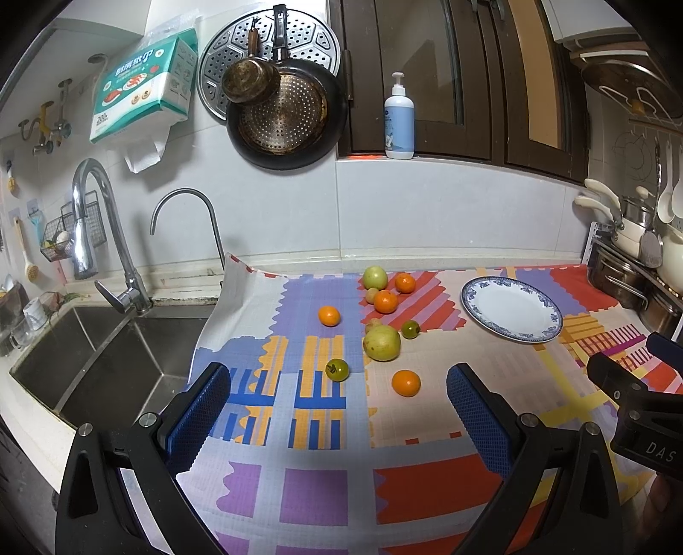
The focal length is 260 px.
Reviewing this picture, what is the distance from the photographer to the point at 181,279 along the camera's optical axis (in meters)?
0.565

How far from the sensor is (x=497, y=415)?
0.215 ft

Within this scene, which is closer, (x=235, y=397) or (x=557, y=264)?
(x=235, y=397)

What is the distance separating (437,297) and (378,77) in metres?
0.476

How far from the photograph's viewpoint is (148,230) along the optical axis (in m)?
0.513

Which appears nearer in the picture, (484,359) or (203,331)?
(484,359)

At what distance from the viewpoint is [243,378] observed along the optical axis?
323mm

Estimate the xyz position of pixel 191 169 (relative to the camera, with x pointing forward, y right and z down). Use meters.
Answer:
(0.448, -0.310, -0.254)

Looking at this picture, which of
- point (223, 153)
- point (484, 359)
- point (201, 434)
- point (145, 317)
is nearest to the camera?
point (201, 434)

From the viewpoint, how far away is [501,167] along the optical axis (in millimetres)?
471

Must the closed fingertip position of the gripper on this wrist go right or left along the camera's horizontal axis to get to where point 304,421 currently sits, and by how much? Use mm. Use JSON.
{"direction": "left", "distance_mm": 39}

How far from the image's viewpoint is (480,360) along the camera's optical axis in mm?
325

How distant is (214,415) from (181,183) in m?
0.553

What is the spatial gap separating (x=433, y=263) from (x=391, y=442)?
401mm

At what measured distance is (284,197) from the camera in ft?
1.601

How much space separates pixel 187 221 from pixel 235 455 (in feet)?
1.621

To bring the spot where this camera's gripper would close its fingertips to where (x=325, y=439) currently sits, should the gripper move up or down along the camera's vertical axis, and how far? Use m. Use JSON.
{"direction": "down", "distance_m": 0.123}

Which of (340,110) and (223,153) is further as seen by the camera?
(223,153)

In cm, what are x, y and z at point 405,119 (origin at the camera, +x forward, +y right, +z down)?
(41.1, 12.7, -32.4)

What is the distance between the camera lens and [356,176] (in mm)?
468

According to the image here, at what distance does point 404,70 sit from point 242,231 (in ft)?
1.680

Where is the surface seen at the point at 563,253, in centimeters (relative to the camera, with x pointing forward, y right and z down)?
(52.7, 62.8, -10.1)

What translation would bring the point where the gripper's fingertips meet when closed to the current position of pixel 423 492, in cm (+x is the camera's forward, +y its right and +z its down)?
(5.2, 8.0, 15.4)

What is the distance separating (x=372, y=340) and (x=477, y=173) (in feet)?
1.343

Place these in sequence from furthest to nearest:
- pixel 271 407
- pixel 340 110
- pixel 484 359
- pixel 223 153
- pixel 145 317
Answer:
pixel 145 317 → pixel 223 153 → pixel 340 110 → pixel 484 359 → pixel 271 407

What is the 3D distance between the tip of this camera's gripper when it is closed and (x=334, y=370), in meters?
0.188

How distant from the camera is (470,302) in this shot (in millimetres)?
433
